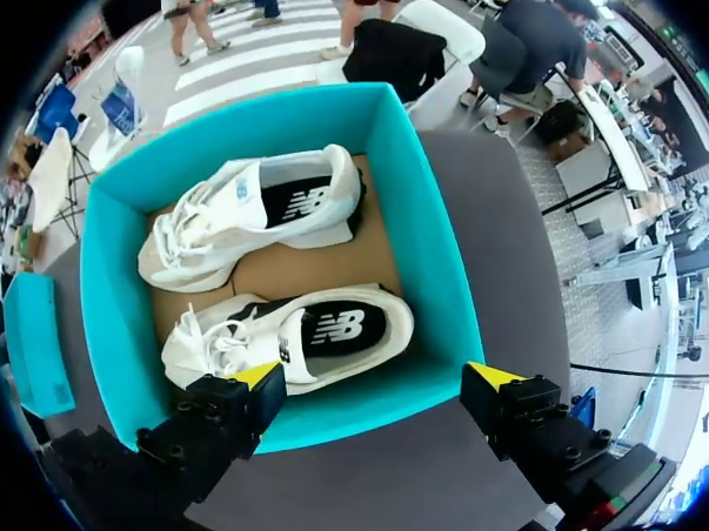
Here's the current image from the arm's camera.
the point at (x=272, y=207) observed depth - 0.264 metres
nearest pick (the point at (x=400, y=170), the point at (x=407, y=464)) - the point at (x=400, y=170)
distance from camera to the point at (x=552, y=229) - 1.289 metres
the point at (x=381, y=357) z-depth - 0.196 metres
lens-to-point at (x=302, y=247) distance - 0.292 metres
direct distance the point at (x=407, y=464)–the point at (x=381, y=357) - 0.232 metres
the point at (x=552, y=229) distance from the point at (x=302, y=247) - 1.740 metres
